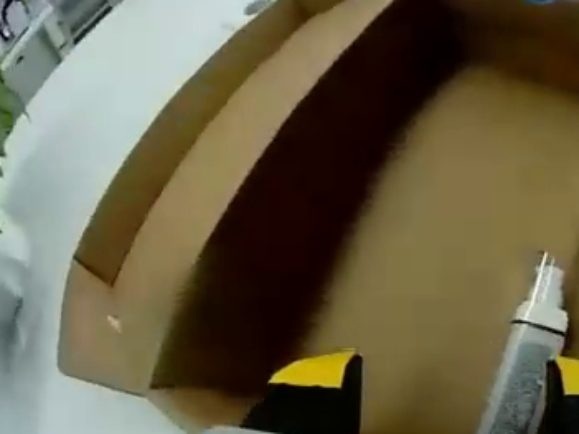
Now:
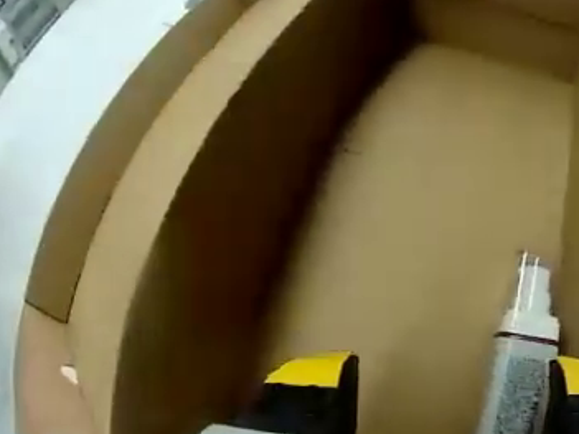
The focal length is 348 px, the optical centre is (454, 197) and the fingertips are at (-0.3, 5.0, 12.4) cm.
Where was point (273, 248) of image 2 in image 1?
[320, 238]
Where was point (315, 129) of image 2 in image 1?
[368, 136]
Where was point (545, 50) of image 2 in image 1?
[577, 74]
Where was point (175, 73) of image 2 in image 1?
[238, 73]
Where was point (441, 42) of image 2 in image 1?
[485, 62]
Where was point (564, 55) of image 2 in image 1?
out of view
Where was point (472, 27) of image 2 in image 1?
[513, 50]
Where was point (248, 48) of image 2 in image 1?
[310, 60]
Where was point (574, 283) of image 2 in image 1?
out of view
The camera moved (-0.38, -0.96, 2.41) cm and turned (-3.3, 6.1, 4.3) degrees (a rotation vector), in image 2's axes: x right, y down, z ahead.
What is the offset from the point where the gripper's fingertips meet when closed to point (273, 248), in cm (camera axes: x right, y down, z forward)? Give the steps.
Match in image 1: (320, 238)
Lens distortion: too large to triangulate
Estimated depth ≈ 15.4 cm
Right of the camera ≈ -9.0 cm
Down from the camera ≈ 2.5 cm
From the fingertips = (right, down, depth) - fingertips = (-9.0, 2.5, 15.4) - (-0.3, 5.0, 12.4) = (-8.7, -2.5, 3.0) cm
Is that point where the fingertips would close? no
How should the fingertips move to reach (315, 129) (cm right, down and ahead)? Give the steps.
Match in image 1: (368, 136)
Lens distortion: too large to triangulate
Estimated depth ≈ 17.2 cm
Right of the camera ≈ -7.4 cm
Down from the camera ≈ -3.6 cm
From the fingertips = (right, down, depth) - fingertips = (-7.4, -3.6, 17.2) - (-0.3, 5.0, 12.4) = (-7.1, -8.6, 4.8) cm
Is that point where the fingertips would close? no
